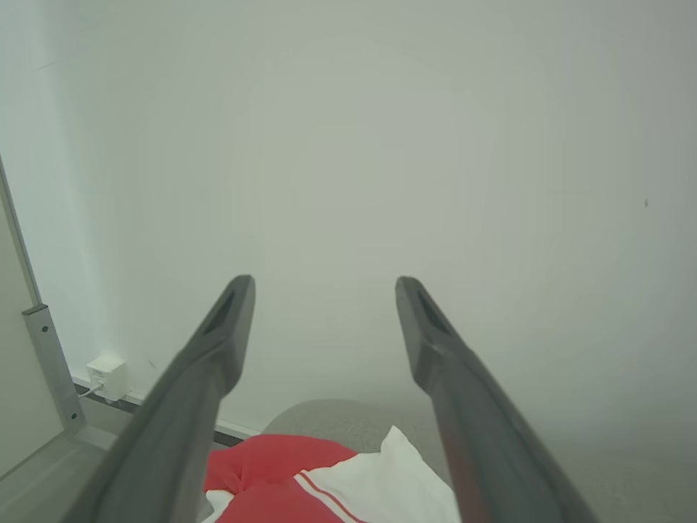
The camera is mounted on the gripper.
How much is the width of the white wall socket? Around 9.0 cm
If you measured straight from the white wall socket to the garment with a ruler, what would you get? Around 72.1 cm
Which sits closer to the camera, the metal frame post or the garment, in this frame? The garment
